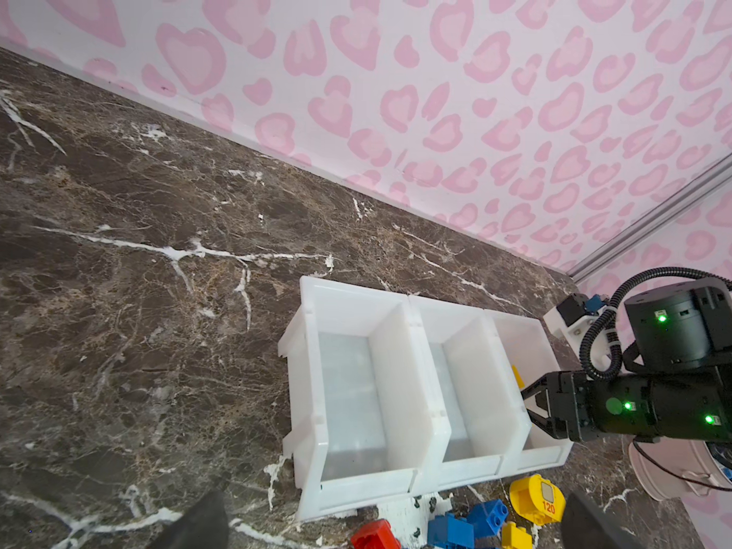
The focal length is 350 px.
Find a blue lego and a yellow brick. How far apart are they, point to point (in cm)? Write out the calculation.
Blue lego: at (451, 532), depth ≈ 32.6 cm
Yellow brick: at (537, 498), depth ≈ 40.7 cm
Difference in the image plane ≈ 11.5 cm
Depth difference = 40.7 - 32.6 = 8.1 cm
Straight-line distance = √(difference in the image plane² + depth difference²) = √(11.5² + 8.1²) = 14.1 cm
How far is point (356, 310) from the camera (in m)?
0.37
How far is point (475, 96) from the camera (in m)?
0.52
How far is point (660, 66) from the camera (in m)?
0.53
